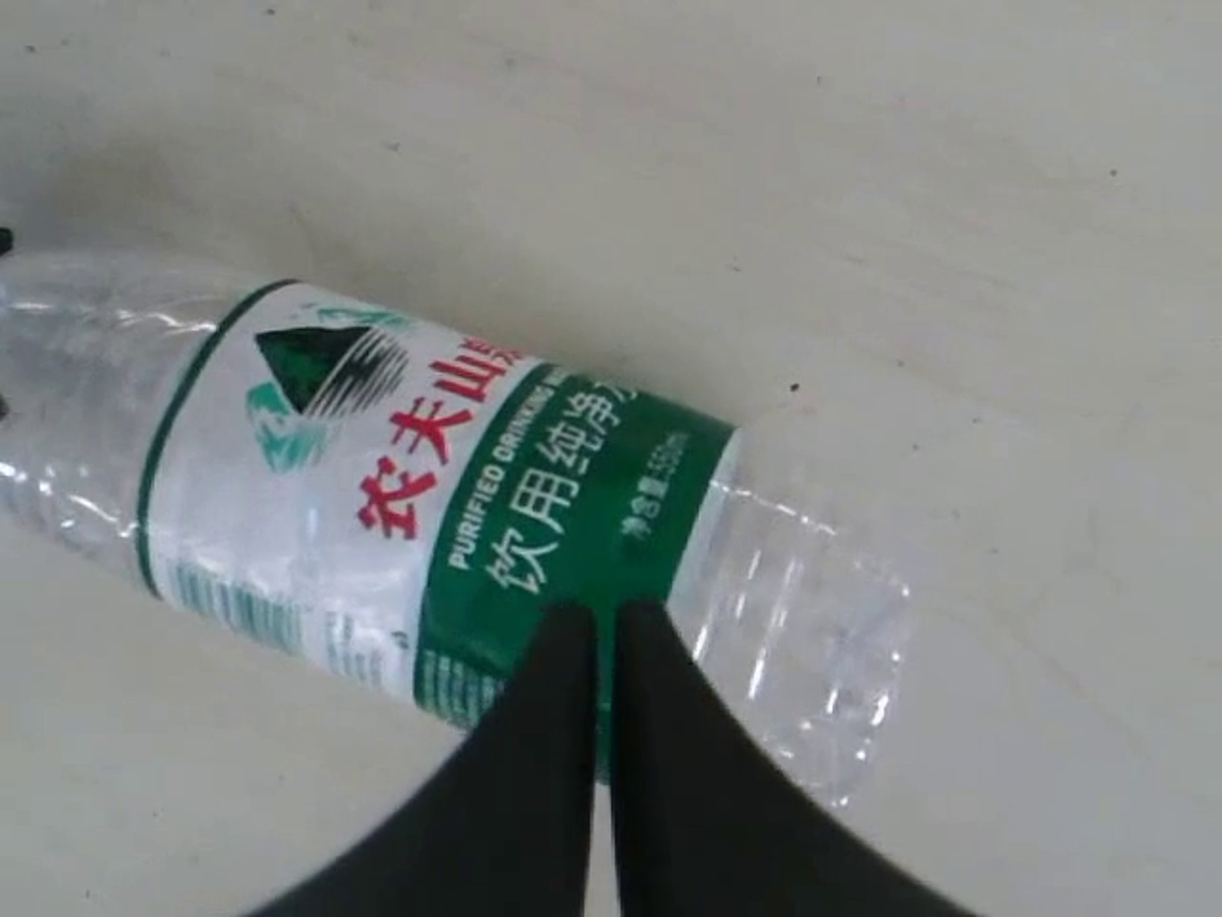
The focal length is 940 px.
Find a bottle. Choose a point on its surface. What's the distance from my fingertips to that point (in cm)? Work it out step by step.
Where the fingertips would meet: at (604, 668), depth ≈ 12.0 cm
Bottle: at (363, 486), depth ≈ 16.9 cm
Ahead = object depth - fingertip depth = 16.9 - 12.0 = 4.9 cm
Right of the fingertips ≈ -4.3 cm
Down from the fingertips ≈ -2.0 cm
Distance = sqrt(ahead^2 + right^2 + down^2) = sqrt(4.9^2 + (-4.3)^2 + (-2.0)^2) = 6.8 cm
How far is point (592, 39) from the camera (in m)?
0.20
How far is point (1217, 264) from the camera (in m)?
0.17
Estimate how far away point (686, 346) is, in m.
0.20
